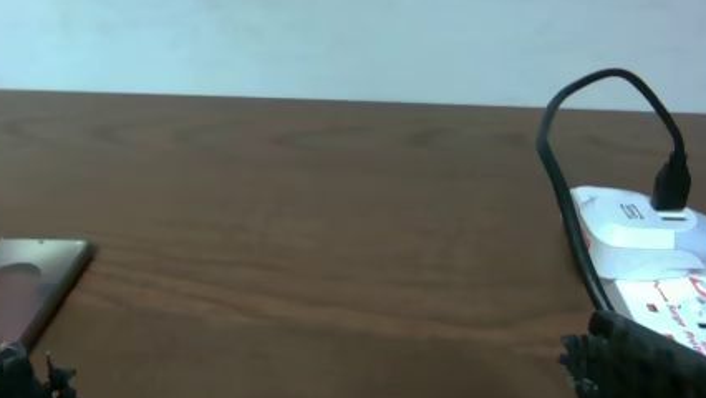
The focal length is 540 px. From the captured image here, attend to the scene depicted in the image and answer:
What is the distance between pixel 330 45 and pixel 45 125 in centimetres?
32.3

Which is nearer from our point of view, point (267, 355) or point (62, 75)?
point (267, 355)

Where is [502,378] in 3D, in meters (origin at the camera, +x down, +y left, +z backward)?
(0.096, -0.078, -0.300)

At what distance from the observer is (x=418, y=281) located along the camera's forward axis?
1.192 ft

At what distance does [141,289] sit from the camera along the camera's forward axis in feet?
1.129

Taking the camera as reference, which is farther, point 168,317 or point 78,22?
point 78,22

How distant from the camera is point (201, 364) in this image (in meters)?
0.296

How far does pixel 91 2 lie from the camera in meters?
0.560

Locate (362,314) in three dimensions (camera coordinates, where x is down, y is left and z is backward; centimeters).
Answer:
(7.0, -0.4, -33.4)

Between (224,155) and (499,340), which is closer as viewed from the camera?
(499,340)

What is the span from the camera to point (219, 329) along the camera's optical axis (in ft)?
1.048

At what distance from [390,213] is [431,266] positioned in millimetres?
67

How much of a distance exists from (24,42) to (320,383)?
560 millimetres

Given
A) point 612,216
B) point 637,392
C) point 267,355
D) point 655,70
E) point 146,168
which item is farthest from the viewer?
point 655,70

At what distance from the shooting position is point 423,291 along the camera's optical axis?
35.4 centimetres

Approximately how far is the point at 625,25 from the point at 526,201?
23.8 centimetres

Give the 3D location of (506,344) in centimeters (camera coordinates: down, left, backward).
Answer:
(8.2, -8.6, -32.0)

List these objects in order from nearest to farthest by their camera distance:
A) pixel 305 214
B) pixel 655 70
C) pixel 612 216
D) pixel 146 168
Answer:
1. pixel 612 216
2. pixel 305 214
3. pixel 146 168
4. pixel 655 70

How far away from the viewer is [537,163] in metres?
0.500

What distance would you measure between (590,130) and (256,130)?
334mm

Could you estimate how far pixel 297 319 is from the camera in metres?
0.329

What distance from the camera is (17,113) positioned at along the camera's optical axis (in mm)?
574

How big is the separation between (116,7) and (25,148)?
0.185 meters
